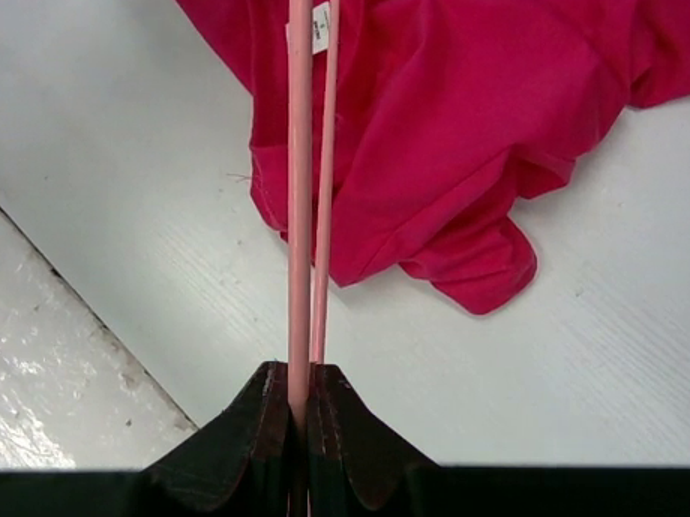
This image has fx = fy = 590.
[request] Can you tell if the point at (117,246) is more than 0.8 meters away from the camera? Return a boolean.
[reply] false
